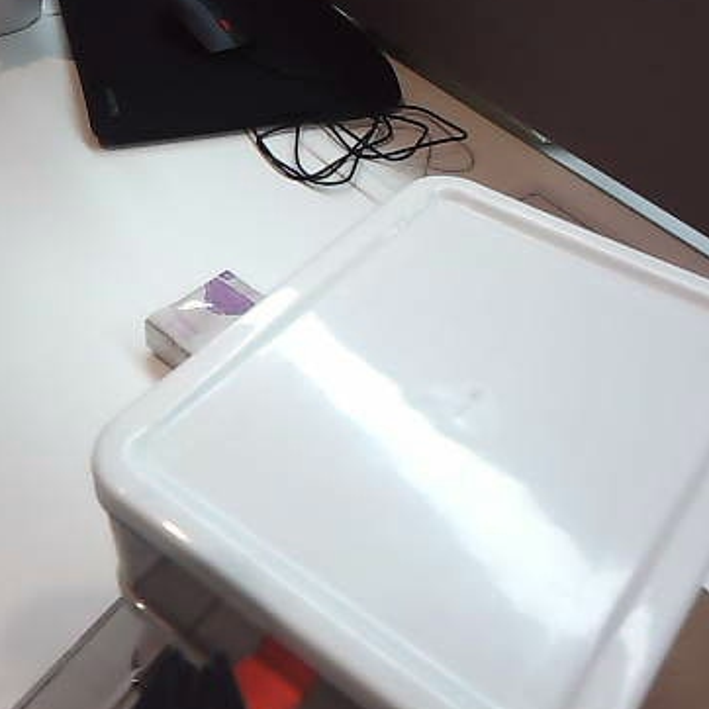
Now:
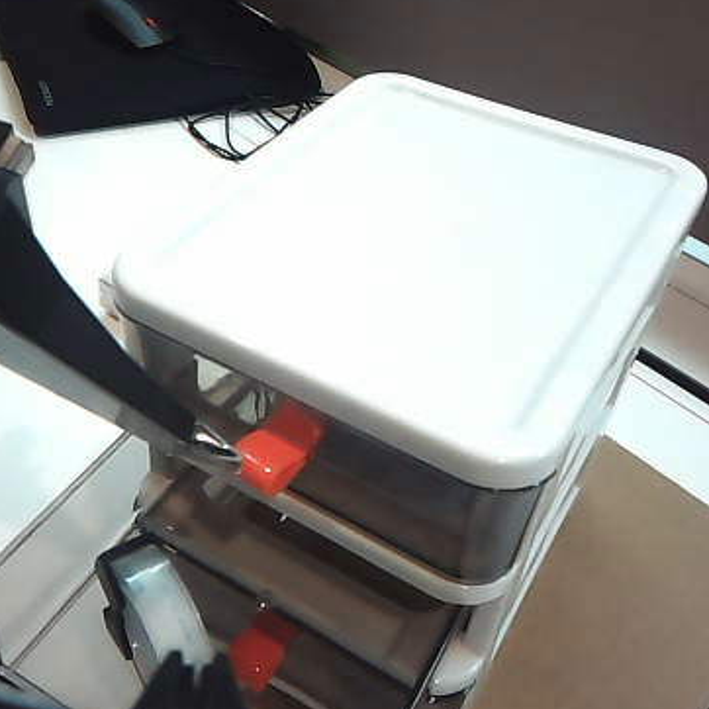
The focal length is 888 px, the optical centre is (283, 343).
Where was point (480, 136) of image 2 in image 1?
[547, 271]
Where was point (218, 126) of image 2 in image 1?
[287, 141]
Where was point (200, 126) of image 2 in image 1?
[269, 141]
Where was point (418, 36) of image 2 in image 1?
[508, 52]
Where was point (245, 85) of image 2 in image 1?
[319, 96]
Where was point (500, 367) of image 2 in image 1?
[538, 632]
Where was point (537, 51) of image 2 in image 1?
[639, 80]
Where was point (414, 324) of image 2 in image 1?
[439, 555]
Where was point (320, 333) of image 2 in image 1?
[324, 563]
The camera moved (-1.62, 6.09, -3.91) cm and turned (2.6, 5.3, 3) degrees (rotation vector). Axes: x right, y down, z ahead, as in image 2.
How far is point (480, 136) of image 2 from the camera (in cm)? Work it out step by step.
In image 1: (547, 271)
Lens distortion: small
With the camera's turn undone = (547, 271) rotated by (-2.6, -5.3, -3) degrees = (456, 301)
Shift in y = 301 − 136 = 165 px
Pixels from centre = 301 − 343 = -42 px
Depth = (focal length × move down − pixels from centre × move ahead) / shift = (888 × 6.09 − (-42) × (-3.91)) / 165 = (5407.92 − 164.22) / 165 = 5243.7 / 165 = 31.8 cm
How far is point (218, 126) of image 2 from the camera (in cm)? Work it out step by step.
In image 1: (287, 141)
Lens distortion: small
With the camera's turn undone = (287, 141) rotated by (-2.6, -5.3, -3) degrees = (196, 184)
Shift in y = 184 − 126 = 58 px
Pixels from centre = 184 − 343 = -159 px
Depth = (focal length × move down − pixels from centre × move ahead) / shift = (888 × 6.09 − (-159) × (-3.91)) / 58 = (5407.92 − 621.69) / 58 = 4786.23 / 58 = 82.5 cm
